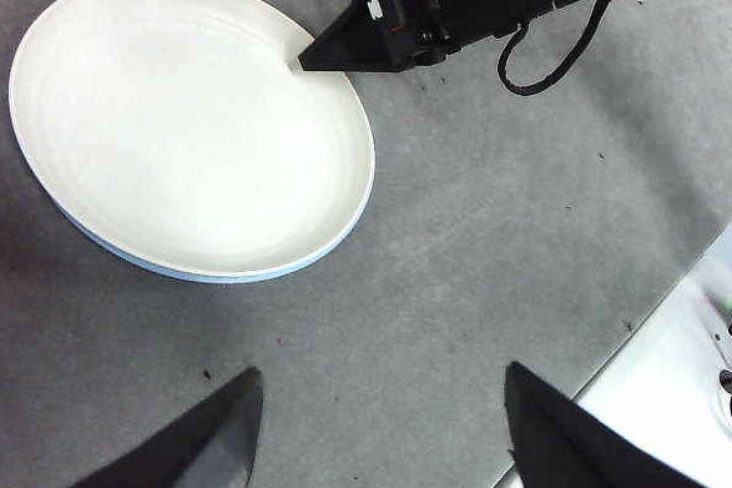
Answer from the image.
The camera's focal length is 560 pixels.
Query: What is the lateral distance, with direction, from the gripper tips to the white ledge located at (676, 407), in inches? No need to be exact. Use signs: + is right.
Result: 9
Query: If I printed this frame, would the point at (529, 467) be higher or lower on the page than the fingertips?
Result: lower
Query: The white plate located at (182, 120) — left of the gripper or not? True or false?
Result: true
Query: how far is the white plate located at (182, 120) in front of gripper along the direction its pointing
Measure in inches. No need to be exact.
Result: 10
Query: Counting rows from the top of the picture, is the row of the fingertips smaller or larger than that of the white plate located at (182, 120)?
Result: larger
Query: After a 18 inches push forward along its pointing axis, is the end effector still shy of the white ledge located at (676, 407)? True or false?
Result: false
